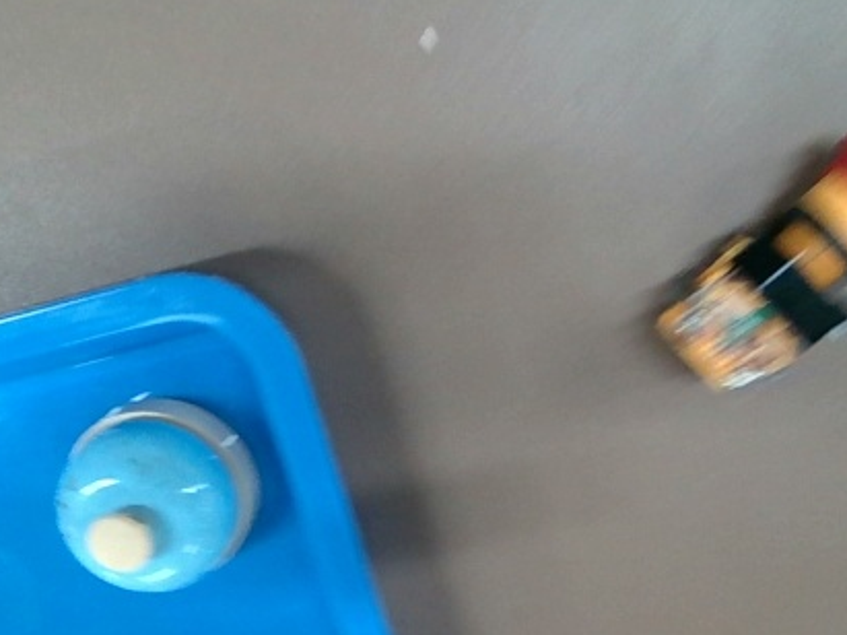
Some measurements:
What's the 3D distance the bell at (155,493) to the orange-and-red push button at (800,273)?
A: 16 inches B: 33 inches C: 8 inches
Answer:
C
How far is the bell from where the picture was taken?
A: 10 inches B: 16 inches
Answer:
A
Determine whether the bell is narrower than 4 inches.
A: No B: Yes
Answer:
B
